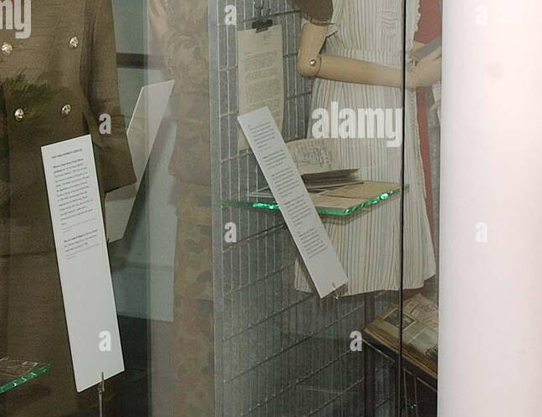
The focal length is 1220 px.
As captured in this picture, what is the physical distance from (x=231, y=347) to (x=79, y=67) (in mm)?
692

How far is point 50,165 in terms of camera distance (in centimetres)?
240

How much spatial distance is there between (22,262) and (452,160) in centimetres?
87

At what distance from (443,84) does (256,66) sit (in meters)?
0.40

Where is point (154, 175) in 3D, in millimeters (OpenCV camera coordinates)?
(-236, -68, 2501)

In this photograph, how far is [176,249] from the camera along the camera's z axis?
2.55 meters

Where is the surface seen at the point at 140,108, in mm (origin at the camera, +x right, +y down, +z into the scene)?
(-261, -201, 2458)

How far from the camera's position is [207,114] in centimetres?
254

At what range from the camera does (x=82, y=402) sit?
8.16 ft

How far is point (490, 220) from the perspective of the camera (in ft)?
7.92

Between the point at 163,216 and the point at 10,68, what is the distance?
0.43 metres

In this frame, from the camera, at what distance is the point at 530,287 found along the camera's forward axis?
242cm

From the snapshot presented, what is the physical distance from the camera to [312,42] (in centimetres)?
261

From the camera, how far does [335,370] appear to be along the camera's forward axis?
276cm

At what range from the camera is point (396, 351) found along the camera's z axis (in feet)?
9.13

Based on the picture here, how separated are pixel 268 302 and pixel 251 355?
0.40 ft

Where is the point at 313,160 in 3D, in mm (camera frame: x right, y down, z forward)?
(92, -103, 2649)

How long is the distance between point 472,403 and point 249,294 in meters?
0.53
